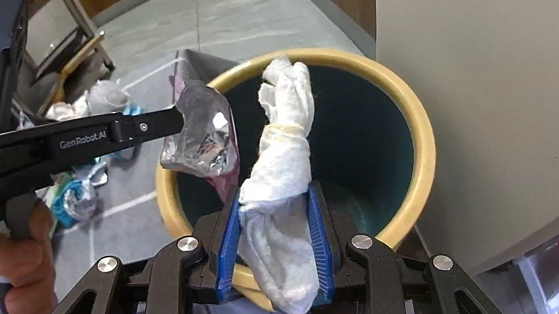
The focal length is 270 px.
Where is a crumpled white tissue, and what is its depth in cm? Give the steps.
Location: (283, 142)
Opposite edges: (240, 190), (308, 188)
Apparent size = √((308 − 240)² + (190 − 188)²) = 68 px
Physical size ≈ 2.9 cm
Depth = focal length × physical size / apparent size = 270 × 2.9 / 68 = 11.5 cm
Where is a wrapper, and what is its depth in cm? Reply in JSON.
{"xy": [203, 142], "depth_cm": 18.4}
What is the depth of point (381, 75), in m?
0.26
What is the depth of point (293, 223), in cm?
11.2
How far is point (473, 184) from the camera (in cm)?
21.3
